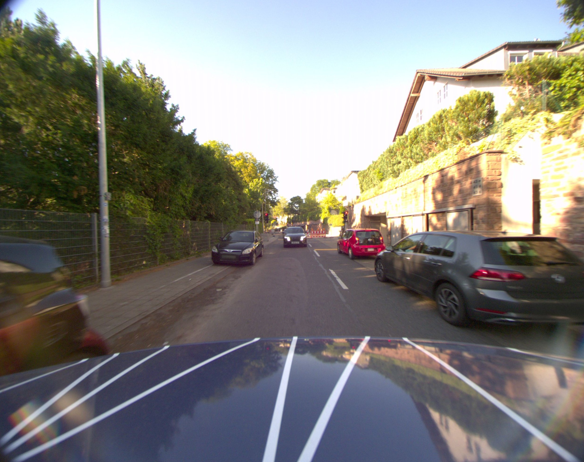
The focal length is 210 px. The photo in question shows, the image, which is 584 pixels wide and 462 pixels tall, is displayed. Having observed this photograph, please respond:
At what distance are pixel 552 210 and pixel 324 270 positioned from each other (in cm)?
627

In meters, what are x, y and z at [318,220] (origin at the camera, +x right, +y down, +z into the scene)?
(7.00, -2.61, 55.78)

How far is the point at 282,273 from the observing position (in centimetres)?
786

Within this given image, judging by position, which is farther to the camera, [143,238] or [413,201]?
[413,201]

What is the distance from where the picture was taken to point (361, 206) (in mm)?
20443

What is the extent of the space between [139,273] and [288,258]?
257 inches

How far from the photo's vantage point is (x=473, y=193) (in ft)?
24.5

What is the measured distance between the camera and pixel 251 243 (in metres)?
10.8

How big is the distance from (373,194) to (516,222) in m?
13.3

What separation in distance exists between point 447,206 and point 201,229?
1238 cm

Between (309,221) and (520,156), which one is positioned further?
(309,221)

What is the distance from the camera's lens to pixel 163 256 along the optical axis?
9.21 m

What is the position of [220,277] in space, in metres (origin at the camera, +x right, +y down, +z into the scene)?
(-2.46, 1.61, 7.42)

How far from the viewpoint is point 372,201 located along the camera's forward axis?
689 inches

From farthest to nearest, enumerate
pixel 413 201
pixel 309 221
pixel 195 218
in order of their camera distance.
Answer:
1. pixel 309 221
2. pixel 195 218
3. pixel 413 201

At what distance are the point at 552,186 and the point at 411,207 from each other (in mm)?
6403

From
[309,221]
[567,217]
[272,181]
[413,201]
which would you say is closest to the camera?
[567,217]

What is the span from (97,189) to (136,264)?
9.85 feet

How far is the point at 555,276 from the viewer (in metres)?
2.54

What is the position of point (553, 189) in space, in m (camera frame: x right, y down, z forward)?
(6.35, -1.01, 5.08)

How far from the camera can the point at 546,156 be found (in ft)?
17.1

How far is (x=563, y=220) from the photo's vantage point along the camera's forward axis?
16.1 ft

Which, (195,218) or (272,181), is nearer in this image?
(195,218)
